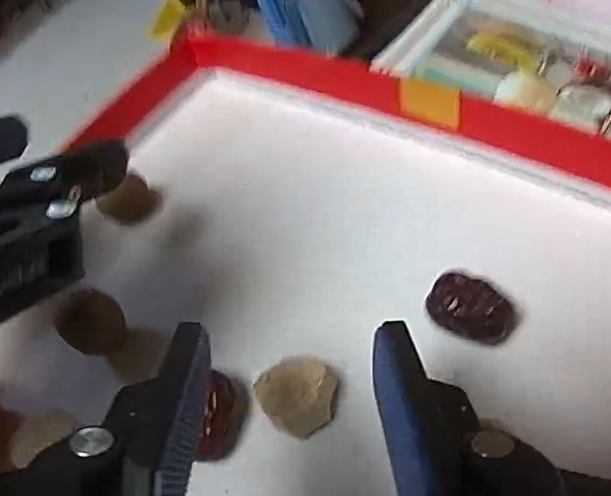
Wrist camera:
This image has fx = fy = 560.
need distance the spot at pixel (157, 71) to the spot at pixel (329, 102)
[metres] Just the number.
0.091

Along the viewing direction, how far away is the spot at pixel (329, 102) in metres? Just the number.
0.234

What depth does the camera see the spot at pixel (50, 117) at in metres? Just the number.
2.107

